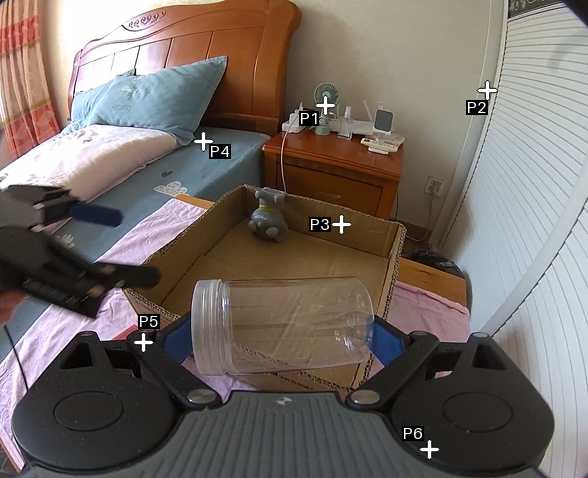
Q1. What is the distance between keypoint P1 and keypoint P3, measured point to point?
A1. 76 cm

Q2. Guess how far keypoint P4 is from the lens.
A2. 98 cm

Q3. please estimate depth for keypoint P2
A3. 80 cm

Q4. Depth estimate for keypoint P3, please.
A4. 39 cm

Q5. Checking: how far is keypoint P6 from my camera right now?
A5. 4 cm

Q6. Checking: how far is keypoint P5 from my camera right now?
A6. 7 cm

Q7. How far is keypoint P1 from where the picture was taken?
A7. 97 cm

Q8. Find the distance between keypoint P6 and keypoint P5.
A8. 8 cm

